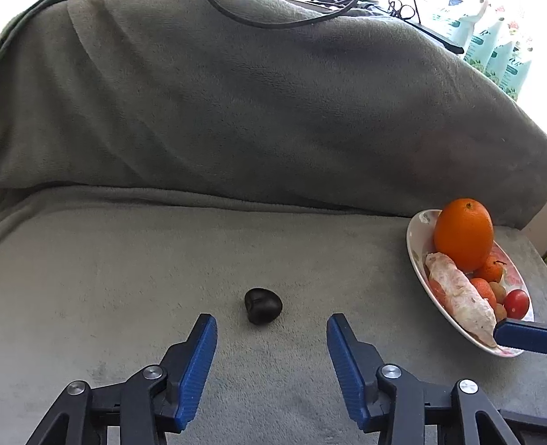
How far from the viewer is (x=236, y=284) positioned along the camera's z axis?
0.614 feet

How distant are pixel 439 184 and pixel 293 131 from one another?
187mm

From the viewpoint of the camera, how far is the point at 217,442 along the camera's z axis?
10.5 cm

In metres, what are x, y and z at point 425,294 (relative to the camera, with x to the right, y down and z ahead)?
(0.137, 0.062, 0.211)

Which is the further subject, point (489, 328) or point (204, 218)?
point (204, 218)

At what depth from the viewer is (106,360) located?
124 mm

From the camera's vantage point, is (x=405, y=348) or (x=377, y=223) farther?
(x=377, y=223)

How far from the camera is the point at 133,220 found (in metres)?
0.212

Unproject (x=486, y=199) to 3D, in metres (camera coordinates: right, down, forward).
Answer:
(0.305, -0.042, 0.300)

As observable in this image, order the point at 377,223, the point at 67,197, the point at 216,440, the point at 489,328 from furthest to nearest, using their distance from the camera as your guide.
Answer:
the point at 377,223 > the point at 67,197 > the point at 489,328 > the point at 216,440

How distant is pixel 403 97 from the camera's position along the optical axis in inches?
7.05

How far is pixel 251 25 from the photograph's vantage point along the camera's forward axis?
0.120 m

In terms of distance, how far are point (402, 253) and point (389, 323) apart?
3.47 inches

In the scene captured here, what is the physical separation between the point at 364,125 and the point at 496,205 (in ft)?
0.985

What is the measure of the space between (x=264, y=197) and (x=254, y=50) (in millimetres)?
138

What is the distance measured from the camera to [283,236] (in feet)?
0.761

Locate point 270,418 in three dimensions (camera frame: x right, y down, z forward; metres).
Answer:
(-0.002, 0.107, 0.121)

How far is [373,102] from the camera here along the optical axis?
180mm

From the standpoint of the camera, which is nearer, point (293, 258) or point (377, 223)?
point (293, 258)

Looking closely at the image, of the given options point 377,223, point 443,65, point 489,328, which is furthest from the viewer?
point 377,223

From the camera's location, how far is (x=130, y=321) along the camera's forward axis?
0.485 ft

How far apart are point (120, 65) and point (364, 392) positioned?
0.226m

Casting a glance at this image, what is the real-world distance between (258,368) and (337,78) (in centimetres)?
19.6
